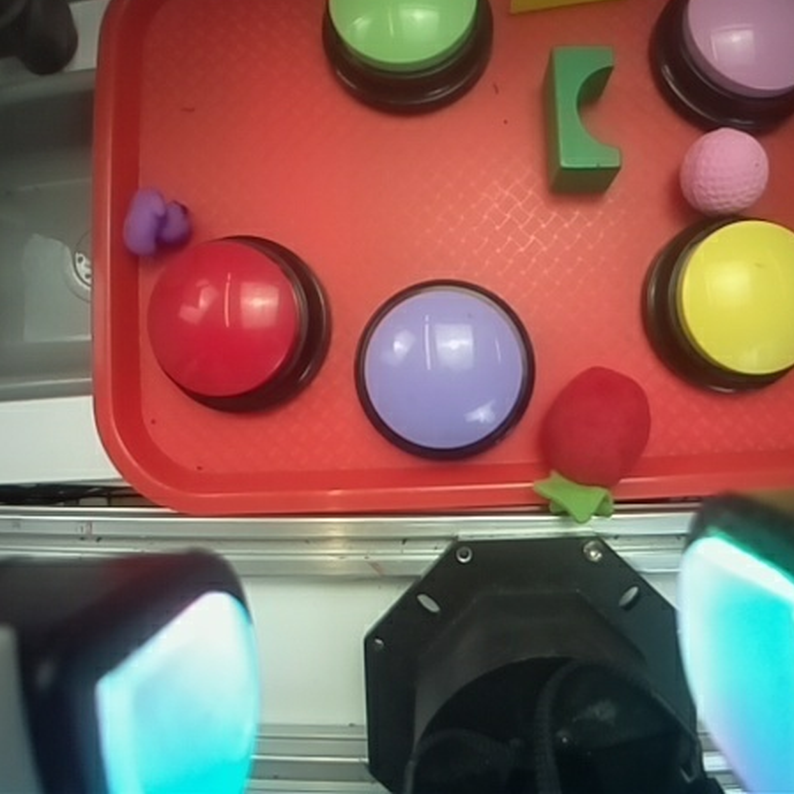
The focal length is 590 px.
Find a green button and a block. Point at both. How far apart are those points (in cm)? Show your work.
Green button: pixel (404, 6), depth ≈ 26.8 cm
Block: pixel (582, 117), depth ≈ 29.8 cm
Gap across the image ≈ 9.8 cm
Depth gap = 29.8 - 26.8 = 3.0 cm
Distance = √(gap across the image² + depth gap²) = √(9.8² + 3.0²) = 10.2 cm
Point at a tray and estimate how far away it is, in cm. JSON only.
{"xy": [296, 174], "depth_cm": 29.7}
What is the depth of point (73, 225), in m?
0.302
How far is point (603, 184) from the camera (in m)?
0.286
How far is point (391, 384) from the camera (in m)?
0.260
